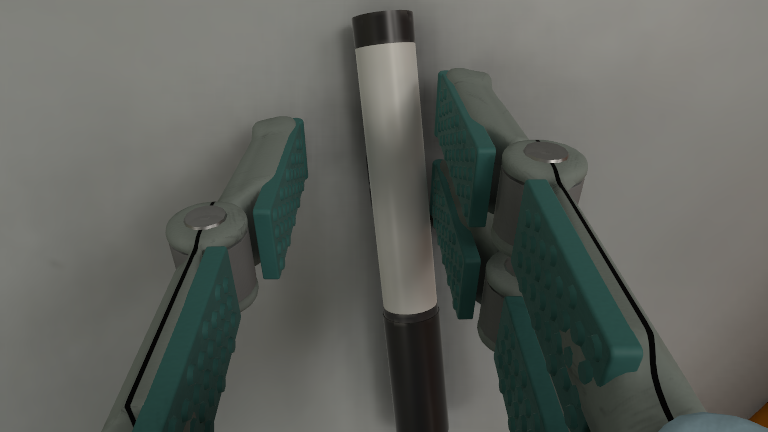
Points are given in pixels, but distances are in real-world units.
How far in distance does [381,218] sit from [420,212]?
0.038ft

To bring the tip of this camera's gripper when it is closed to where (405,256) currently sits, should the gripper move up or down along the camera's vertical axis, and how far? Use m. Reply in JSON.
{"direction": "down", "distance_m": 0.022}

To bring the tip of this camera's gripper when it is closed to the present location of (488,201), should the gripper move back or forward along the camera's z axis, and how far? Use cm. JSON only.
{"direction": "back", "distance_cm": 3.0}

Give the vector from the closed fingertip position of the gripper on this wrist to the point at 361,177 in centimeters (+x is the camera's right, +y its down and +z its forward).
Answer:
(-0.4, -0.2, 3.1)

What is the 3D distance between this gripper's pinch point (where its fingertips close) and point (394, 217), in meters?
0.020

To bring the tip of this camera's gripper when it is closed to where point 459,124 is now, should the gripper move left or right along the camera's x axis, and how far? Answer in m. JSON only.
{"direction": "right", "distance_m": 0.020}

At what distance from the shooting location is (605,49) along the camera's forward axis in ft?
0.498

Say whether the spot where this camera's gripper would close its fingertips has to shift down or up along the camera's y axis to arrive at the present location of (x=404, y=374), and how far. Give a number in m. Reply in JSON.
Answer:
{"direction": "down", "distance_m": 0.059}

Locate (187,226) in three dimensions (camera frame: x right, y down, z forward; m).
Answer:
(-0.036, 0.002, 0.093)

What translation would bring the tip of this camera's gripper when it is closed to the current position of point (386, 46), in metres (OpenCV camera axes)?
(0.004, -0.035, 0.005)

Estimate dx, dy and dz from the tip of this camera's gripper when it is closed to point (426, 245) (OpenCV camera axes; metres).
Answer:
(0.016, 0.019, 0.021)

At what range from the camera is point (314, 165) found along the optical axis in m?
0.160

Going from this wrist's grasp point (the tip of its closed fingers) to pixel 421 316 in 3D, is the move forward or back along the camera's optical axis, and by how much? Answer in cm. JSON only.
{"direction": "forward", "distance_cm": 2.3}

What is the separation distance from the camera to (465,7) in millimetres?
148

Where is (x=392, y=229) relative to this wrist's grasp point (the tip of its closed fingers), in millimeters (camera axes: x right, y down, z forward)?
(6, 14, 17)

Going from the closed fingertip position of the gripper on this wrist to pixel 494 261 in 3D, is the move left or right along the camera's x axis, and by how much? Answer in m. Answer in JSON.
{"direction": "right", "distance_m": 0.027}

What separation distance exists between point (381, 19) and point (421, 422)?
0.396 feet

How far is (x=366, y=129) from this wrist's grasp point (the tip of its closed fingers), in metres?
0.021

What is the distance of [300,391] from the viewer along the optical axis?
0.181 metres
